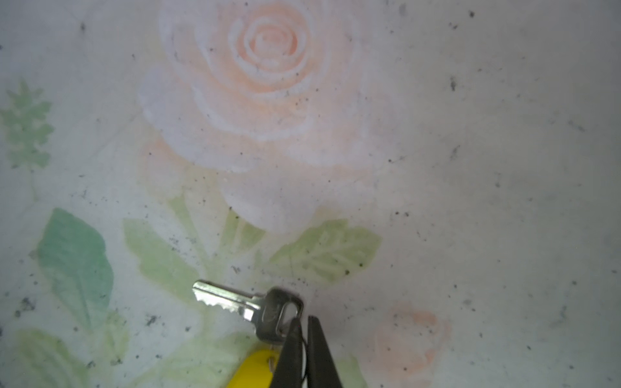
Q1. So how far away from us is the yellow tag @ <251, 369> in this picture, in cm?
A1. Measured from the camera, the yellow tag @ <251, 369> is 10.3 cm away.

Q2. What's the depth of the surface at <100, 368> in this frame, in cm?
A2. The depth of the surface at <100, 368> is 10.4 cm.

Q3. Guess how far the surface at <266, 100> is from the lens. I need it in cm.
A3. The surface at <266, 100> lies at roughly 10.0 cm from the camera.

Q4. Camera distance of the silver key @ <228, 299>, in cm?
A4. The distance between the lens and the silver key @ <228, 299> is 10.5 cm.

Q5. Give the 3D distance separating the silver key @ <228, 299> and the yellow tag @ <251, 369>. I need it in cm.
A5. Straight-line distance, the silver key @ <228, 299> to the yellow tag @ <251, 369>: 3.2 cm.

